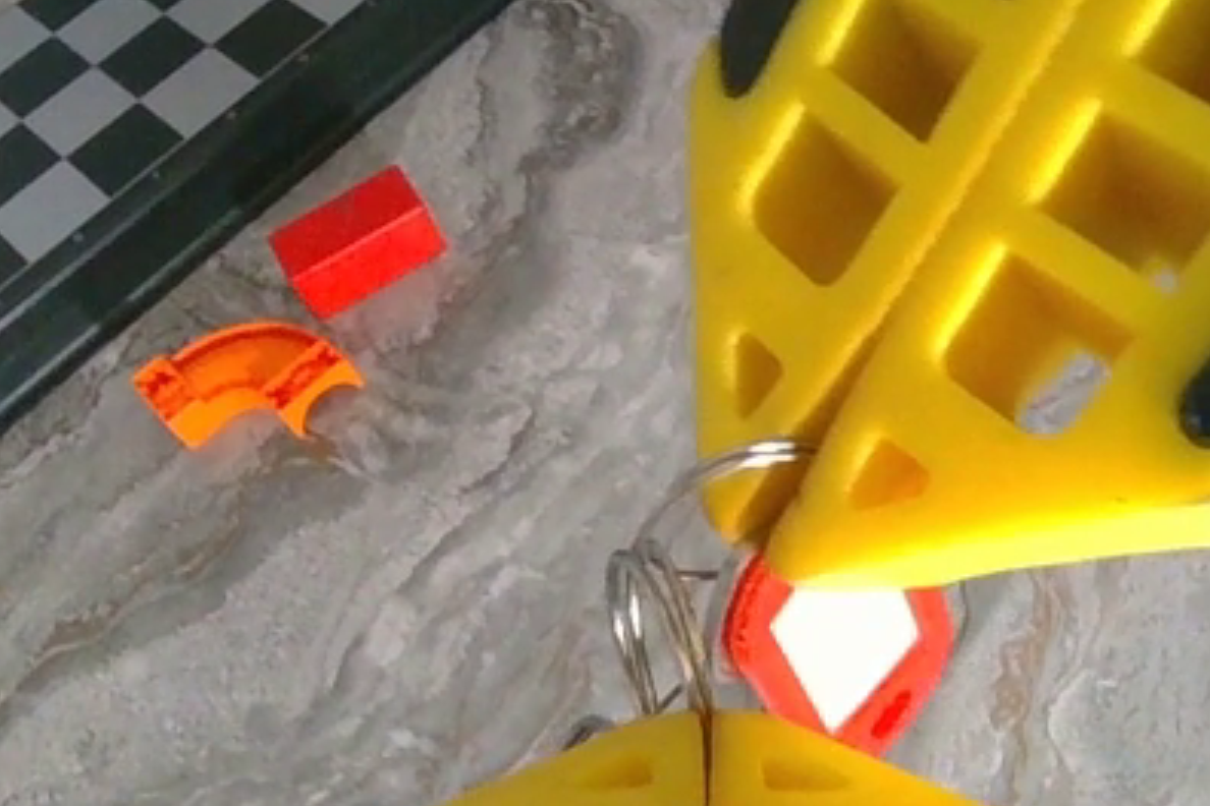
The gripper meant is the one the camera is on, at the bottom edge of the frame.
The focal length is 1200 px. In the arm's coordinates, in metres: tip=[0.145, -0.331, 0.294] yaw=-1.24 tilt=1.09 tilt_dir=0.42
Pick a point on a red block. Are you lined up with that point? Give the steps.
Red block: at (371, 236)
Spot straight below the gripper: below the image
Error right in the image ≈ -0.169 m
Error up in the image ≈ 0.282 m
Image right, in the arm's axes = (cos(yaw), sin(yaw)) = (cos(-1.24), sin(-1.24)) = (0.325, -0.946)
Image up, in the arm's axes = (-sin(yaw), cos(yaw)) = (0.946, 0.325)
Move = error right * image right + error up * image up = -0.169 * (0.325, -0.946) + 0.282 * (0.946, 0.325) = (0.212, 0.252) m
Goal = tip + move = (0.145, -0.331) + (0.212, 0.252) = (0.357, -0.079) m
Length of the move = sqrt(0.212^2 + 0.252^2) = 0.329 m
Lined up (within 0.02 m)? 0.329 >= 0.02, so no
